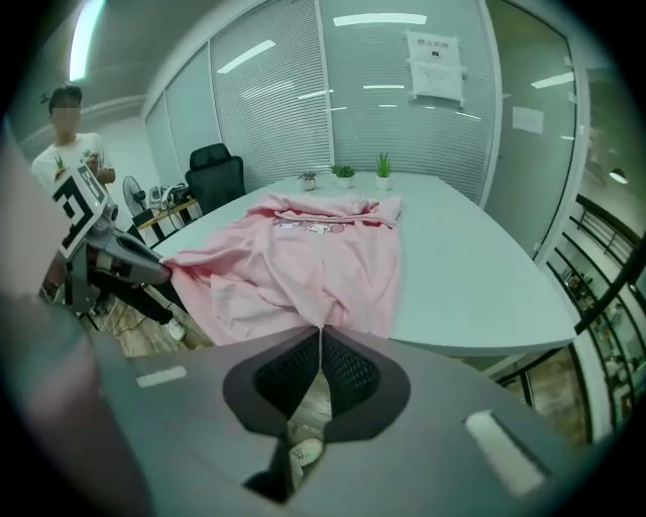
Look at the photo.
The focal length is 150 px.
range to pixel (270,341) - 8 centimetres
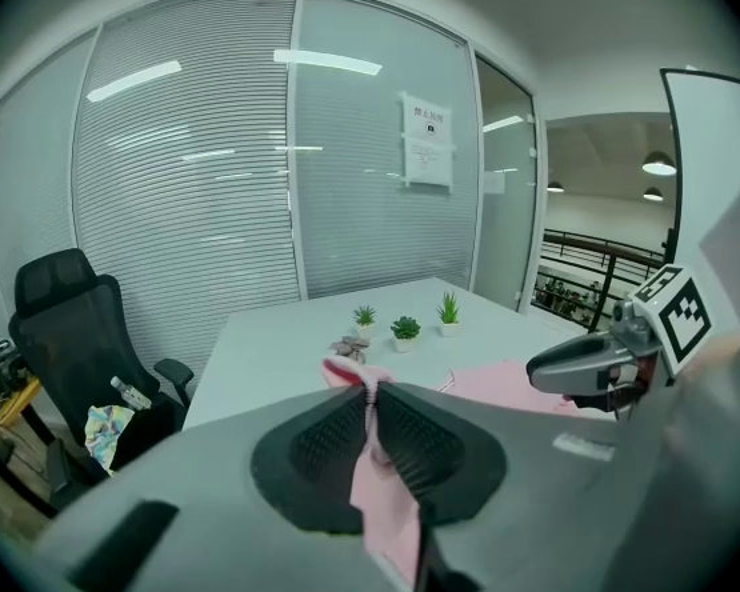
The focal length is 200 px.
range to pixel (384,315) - 70 centimetres
